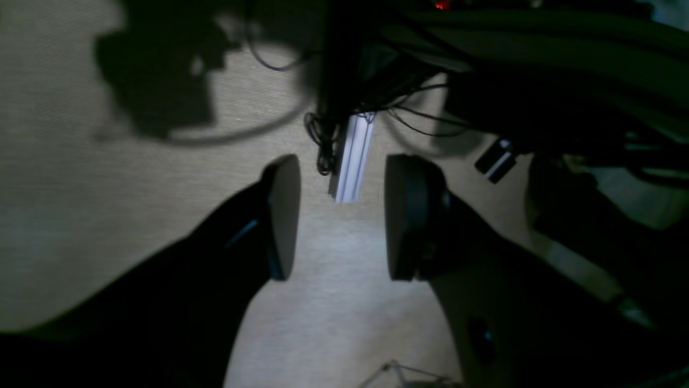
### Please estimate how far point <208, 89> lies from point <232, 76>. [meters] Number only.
0.050

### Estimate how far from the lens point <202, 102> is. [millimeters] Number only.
540

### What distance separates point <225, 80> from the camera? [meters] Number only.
0.532

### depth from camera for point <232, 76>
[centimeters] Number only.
53.2

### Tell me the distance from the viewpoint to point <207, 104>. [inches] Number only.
21.4

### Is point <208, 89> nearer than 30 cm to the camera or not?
No

